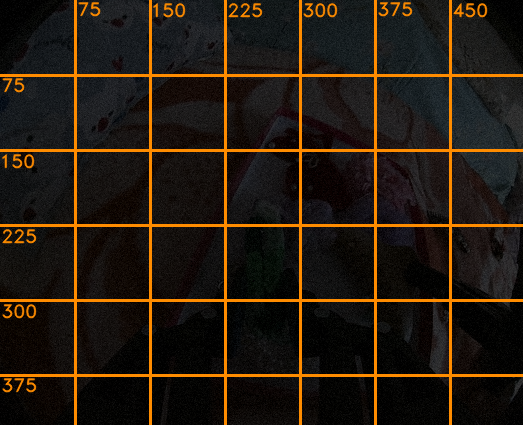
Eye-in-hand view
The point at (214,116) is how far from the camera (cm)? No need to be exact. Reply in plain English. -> The picture puts the point at (214,116) at a depth of 23 cm.
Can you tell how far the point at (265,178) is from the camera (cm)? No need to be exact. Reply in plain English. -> The distance between the lens and the point at (265,178) is 19 cm.
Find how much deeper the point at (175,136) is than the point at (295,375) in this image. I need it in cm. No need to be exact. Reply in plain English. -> The point at (175,136) is more remote from the camera than the point at (295,375) by 9 cm.
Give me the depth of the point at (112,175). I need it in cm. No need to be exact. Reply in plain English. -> The distance from the camera to the point at (112,175) is 16 cm.
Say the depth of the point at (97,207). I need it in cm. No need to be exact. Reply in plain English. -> Looking through the camera, the point at (97,207) is about 14 cm away.
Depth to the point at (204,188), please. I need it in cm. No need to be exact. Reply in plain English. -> The point at (204,188) lies at roughly 17 cm from the camera.
